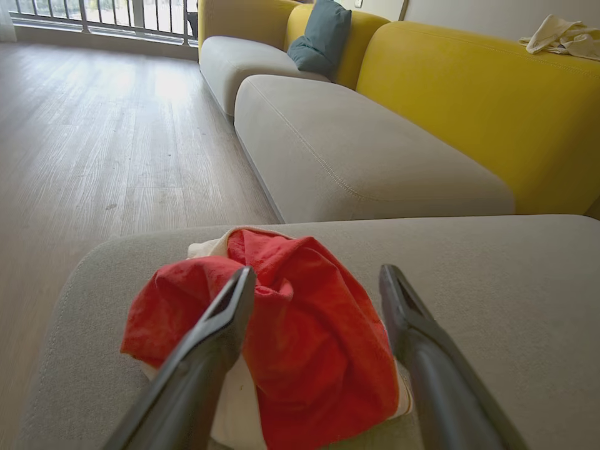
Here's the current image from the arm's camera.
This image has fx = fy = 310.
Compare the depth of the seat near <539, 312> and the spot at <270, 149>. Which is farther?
The spot at <270, 149>.
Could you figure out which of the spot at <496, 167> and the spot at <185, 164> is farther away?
The spot at <185, 164>.
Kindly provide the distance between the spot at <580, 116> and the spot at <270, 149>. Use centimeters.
About 78.4 centimeters.
